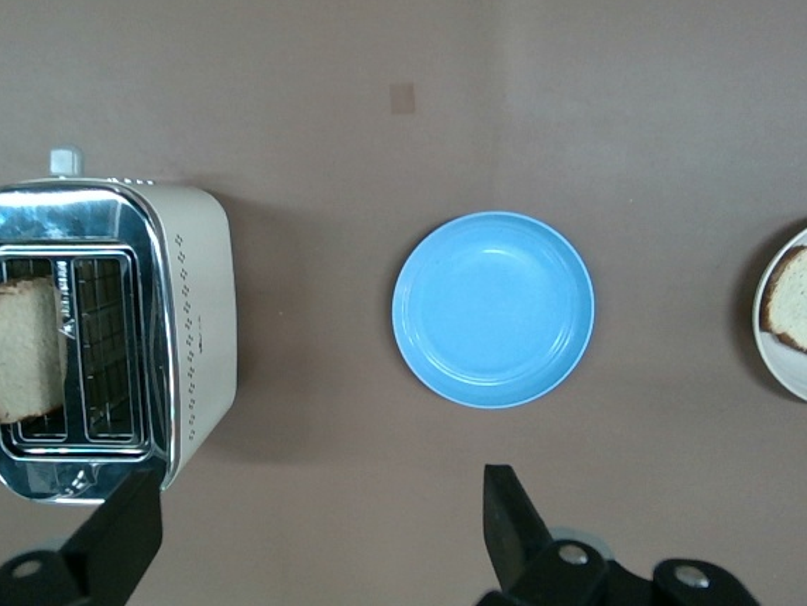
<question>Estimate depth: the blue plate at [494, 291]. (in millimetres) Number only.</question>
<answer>553</answer>
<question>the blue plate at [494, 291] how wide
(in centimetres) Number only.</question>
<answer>19.7</answer>
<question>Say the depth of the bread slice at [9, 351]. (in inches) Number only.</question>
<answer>14.8</answer>
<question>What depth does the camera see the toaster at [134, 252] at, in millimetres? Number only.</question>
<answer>389</answer>
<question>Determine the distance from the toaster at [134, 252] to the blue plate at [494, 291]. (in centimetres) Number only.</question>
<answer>34.0</answer>
